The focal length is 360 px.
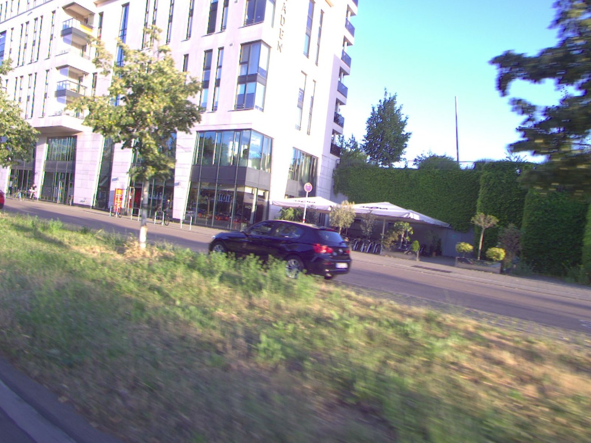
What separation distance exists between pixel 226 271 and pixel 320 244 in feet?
7.32

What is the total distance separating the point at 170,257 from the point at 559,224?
21.1 metres

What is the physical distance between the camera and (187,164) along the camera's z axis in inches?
1128

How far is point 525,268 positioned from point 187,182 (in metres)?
23.3

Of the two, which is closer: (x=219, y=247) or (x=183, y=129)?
(x=183, y=129)

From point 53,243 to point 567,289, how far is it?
1735 centimetres

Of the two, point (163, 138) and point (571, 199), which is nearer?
point (571, 199)

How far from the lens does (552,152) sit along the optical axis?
162 inches

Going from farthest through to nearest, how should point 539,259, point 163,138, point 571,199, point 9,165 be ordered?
point 539,259
point 9,165
point 163,138
point 571,199

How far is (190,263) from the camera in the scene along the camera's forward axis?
9.21 metres

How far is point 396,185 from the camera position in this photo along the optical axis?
1224 inches

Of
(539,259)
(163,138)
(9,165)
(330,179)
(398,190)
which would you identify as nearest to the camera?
(163,138)

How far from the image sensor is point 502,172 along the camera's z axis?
80.6 ft

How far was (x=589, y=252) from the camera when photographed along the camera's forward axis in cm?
1683

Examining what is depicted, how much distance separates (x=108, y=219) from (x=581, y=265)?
1185 inches

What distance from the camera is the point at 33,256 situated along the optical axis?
7400mm

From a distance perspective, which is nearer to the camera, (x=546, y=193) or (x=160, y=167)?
(x=546, y=193)

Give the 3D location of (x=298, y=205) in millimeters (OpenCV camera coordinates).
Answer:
(237, -1050, 24205)

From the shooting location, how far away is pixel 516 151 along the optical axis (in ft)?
13.7

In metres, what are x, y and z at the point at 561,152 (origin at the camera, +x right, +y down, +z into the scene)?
(3.03, -0.76, 4.03)

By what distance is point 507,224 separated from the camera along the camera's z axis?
2408 centimetres

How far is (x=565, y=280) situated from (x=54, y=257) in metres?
21.5

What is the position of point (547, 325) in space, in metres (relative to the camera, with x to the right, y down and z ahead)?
(5.31, 2.11, 7.36)
